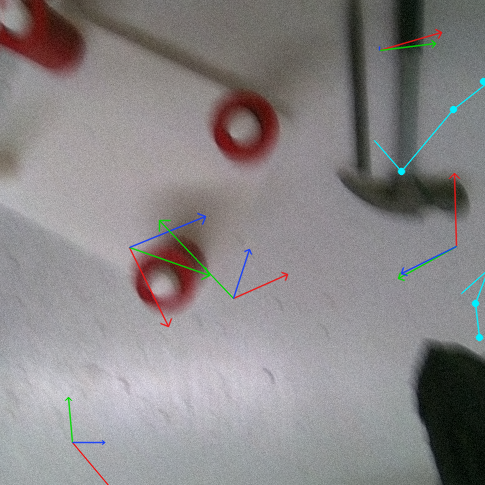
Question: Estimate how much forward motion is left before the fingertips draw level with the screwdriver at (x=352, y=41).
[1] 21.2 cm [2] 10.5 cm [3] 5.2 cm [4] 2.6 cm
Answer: 1

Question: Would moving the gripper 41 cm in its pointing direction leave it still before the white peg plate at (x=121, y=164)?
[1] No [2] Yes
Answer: 1

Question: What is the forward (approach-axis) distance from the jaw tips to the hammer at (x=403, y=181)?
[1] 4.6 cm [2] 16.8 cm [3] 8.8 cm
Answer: 2

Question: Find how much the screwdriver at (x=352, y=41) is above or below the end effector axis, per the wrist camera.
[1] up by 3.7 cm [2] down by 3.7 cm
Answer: 1

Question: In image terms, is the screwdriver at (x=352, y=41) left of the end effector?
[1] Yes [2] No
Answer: 2

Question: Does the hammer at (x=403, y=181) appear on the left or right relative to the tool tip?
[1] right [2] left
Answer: 1

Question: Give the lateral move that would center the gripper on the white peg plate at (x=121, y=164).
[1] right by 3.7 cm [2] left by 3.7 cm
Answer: 2

